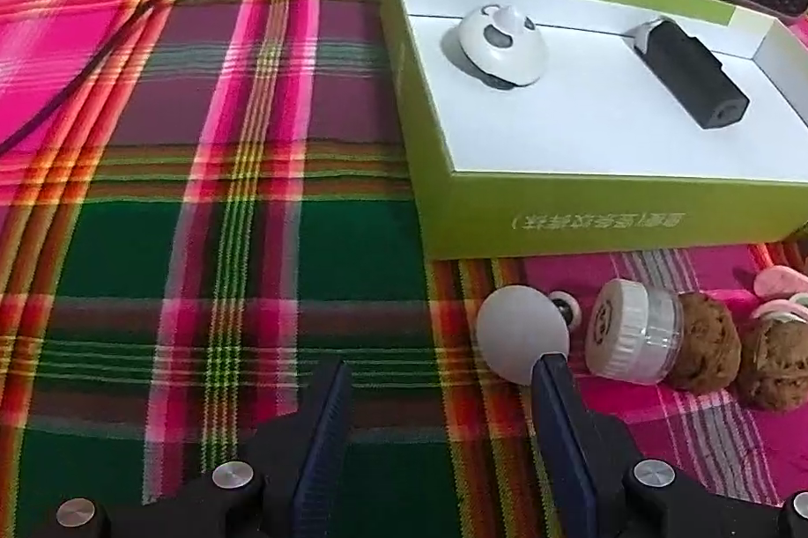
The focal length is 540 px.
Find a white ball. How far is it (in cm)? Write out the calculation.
Pixel: (521, 327)
Endpoints: (483, 359), (554, 305)
Apparent span = sqrt((554 - 483)^2 + (359 - 305)^2) = 89 px
Physical span: about 2.2 cm
Distance from the camera = focal length * physical span / apparent span = 540 * 2.2 / 89 = 13.3 cm
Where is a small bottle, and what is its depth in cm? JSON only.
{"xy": [639, 323], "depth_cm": 12.8}
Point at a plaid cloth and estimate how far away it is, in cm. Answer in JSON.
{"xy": [95, 315], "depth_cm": 12.9}
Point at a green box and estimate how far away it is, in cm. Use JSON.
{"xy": [624, 152], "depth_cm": 20.9}
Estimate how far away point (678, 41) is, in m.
0.242
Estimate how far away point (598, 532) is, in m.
0.068
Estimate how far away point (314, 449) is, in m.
0.086
